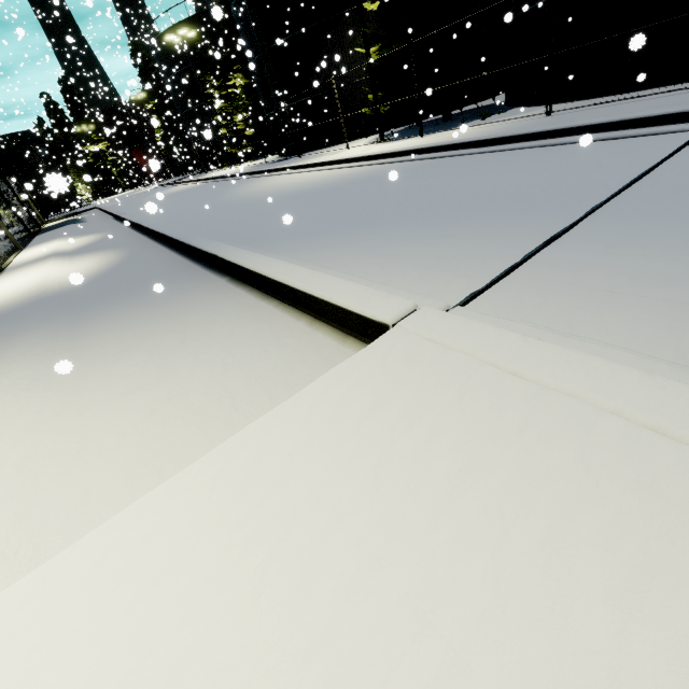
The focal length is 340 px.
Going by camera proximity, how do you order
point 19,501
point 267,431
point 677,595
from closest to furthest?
point 677,595, point 267,431, point 19,501

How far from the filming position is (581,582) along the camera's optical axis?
3.77 feet

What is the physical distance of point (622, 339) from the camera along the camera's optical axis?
2361 mm

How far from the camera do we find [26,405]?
3.82 m

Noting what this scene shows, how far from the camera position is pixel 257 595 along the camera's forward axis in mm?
1373

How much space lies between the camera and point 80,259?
12266 millimetres

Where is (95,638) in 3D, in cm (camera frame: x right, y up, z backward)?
(-101, -120, -140)

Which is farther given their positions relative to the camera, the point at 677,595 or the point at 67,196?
the point at 67,196

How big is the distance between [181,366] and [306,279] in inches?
70.3

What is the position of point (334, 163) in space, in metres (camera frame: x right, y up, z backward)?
(-0.43, 7.57, -14.38)

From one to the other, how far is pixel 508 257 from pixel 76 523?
4.57m

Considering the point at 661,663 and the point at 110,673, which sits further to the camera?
the point at 110,673

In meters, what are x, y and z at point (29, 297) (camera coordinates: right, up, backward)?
(-7.58, 1.13, -8.29)

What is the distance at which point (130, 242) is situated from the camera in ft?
42.9

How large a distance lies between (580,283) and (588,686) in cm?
290

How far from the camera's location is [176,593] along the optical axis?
4.78 ft

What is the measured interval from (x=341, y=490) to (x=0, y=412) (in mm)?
4197

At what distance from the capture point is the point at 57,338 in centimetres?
571

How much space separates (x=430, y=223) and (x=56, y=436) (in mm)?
5405

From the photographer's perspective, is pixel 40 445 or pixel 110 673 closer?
pixel 110 673

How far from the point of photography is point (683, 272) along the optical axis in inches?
110

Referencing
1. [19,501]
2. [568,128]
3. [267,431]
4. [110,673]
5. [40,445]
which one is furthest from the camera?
[568,128]

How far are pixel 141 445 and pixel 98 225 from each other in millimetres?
25964
